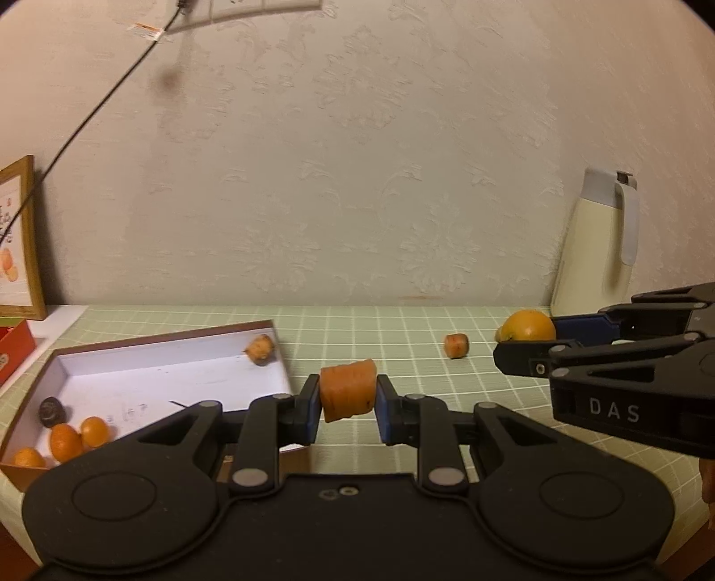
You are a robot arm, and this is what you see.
Question: Find the distance between the loose orange chunk at pixel <456, 344> and point <330, 128>.
Answer: Roughly 35.7 cm.

Question: Guess how far point <290, 167> is from the lens.
Answer: Roughly 47.3 cm.

Question: point <412, 239> further from lens than the orange carrot-like chunk at pixel <347, 389>
True or false?
Answer: True.

Question: Measure the straight-line distance from point <578, 305> to the shallow white box at pixel <170, 371>.
Answer: Roughly 60.7 cm.

Question: Tell me how far into the scene the loose orange chunk at pixel <456, 344> sits, measured from the camera.
Answer: Roughly 40.5 cm.

Question: What's the depth to the shallow white box at pixel <170, 371>?
Answer: Roughly 37.7 cm.

Question: Work out which of point <116, 212> and point <561, 364> is closer to the camera.
Answer: Point <561, 364>.

Question: How far is point <432, 228> from where the picture was taken?
Answer: Roughly 51.9 cm.

